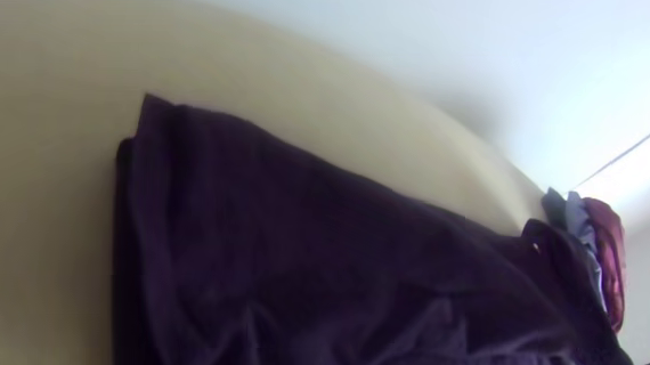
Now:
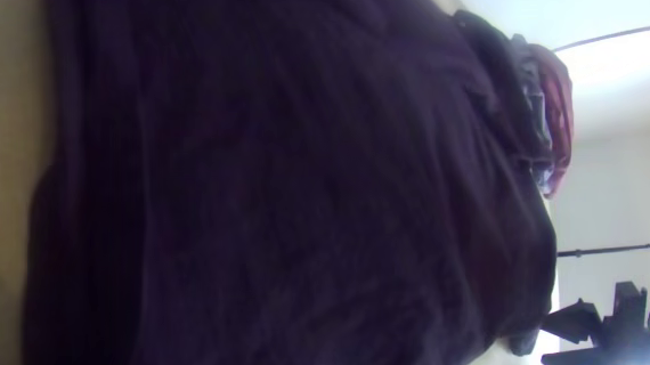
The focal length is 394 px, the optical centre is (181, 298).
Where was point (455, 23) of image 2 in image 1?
[528, 247]
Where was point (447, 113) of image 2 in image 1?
out of view
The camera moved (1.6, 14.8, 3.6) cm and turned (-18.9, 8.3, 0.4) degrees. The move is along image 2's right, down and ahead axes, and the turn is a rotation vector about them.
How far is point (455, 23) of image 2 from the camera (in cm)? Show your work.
Match in image 1: (528, 247)
Lens distortion: too large to triangulate
Estimated depth ≈ 25.9 cm
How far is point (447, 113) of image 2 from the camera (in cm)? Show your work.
Match in image 1: out of view, so can't triangulate
Estimated depth ≈ 24.0 cm
